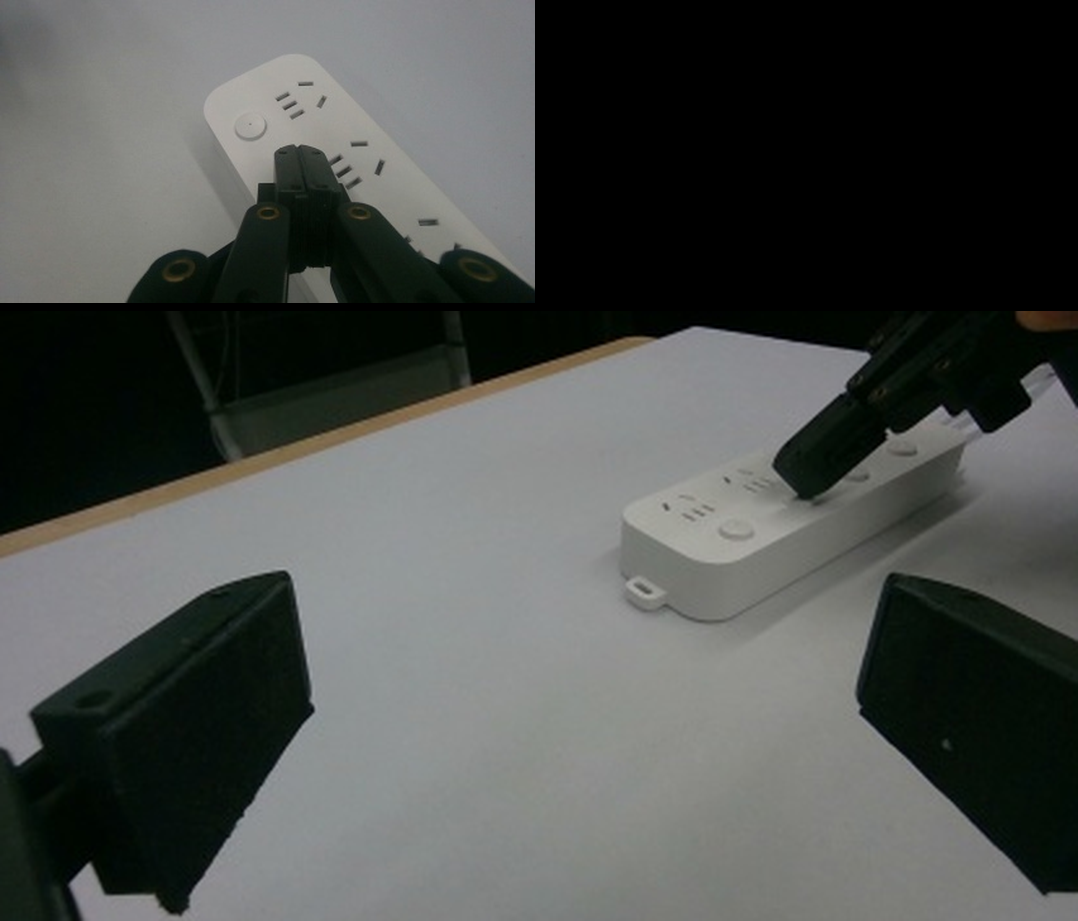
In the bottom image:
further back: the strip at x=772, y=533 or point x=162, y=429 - point x=162, y=429
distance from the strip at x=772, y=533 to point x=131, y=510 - 452 mm
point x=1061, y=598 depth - 243 mm
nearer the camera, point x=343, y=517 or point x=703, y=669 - point x=703, y=669
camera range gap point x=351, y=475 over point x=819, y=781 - 241 mm
